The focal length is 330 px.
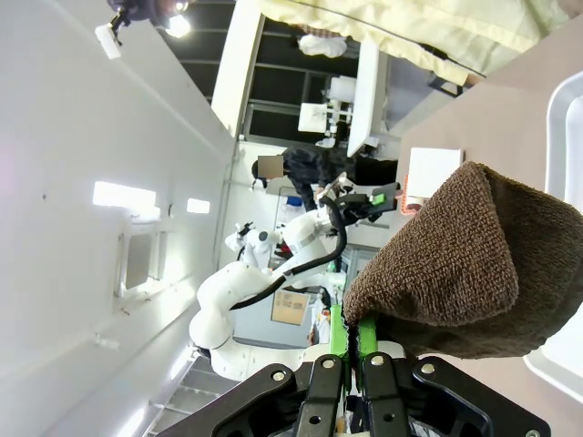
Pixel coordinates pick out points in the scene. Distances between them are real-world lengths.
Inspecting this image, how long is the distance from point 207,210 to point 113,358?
269.2cm

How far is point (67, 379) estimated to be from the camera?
5.828ft

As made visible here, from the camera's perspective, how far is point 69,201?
70.35 inches

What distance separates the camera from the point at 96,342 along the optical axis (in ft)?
7.127

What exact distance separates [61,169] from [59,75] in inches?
22.50

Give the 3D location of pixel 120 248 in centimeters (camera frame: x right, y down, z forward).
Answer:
(-136.2, 16.3, 250.5)

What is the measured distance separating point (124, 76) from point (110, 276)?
5.134 feet

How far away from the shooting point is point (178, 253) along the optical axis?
380.3 cm

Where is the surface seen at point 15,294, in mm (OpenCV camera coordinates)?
(-1450, 354, 1328)

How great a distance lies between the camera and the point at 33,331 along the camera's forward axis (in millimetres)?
1471

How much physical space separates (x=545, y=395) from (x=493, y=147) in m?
0.408

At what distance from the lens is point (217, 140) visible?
15.810ft

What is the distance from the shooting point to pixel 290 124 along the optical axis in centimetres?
566.5

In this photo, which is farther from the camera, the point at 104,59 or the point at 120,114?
the point at 120,114

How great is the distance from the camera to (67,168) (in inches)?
67.80

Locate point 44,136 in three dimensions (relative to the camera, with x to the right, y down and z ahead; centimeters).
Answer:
(-134.0, -51.0, 144.7)

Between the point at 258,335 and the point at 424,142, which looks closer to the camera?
the point at 424,142

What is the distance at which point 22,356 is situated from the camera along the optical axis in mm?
1349

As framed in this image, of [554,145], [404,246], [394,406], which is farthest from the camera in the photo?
[554,145]

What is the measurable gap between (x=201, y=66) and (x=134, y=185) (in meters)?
3.609

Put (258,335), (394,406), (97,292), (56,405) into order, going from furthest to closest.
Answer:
(258,335)
(97,292)
(56,405)
(394,406)

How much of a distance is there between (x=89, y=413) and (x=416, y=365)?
9.348 ft

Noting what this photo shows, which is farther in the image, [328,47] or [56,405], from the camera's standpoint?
[328,47]
